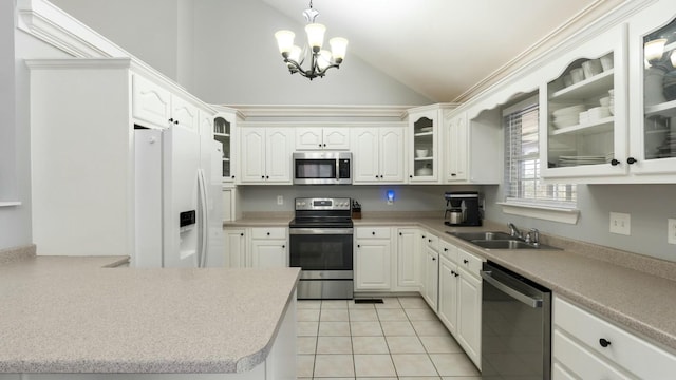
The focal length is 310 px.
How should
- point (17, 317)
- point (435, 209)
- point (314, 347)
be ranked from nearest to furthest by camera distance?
point (17, 317)
point (314, 347)
point (435, 209)

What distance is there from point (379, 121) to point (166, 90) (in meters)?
2.63

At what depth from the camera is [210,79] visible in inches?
160

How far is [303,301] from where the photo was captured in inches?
141

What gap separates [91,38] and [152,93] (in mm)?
554

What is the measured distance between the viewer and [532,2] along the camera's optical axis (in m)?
2.02

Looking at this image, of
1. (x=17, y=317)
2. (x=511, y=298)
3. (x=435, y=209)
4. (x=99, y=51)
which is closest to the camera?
(x=17, y=317)

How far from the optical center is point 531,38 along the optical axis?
2.32m

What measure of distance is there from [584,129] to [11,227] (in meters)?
3.04

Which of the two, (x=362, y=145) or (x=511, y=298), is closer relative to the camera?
(x=511, y=298)

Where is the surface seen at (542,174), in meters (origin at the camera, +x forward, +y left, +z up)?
(1.88, -1.23, 0.09)

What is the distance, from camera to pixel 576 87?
1639 mm

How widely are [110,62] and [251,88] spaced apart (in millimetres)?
2415

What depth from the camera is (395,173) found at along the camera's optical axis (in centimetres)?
387

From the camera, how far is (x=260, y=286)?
1.23 m

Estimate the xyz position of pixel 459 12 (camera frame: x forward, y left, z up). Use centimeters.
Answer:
(240, -94, 137)

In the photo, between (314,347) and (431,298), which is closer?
(314,347)

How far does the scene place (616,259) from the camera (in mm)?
1700

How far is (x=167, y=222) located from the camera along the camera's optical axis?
184 centimetres

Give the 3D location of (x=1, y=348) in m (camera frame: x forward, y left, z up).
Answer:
(0.73, 0.78, -0.37)

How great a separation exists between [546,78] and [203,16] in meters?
4.01

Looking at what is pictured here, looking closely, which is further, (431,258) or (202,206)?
(431,258)

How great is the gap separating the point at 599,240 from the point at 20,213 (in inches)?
129
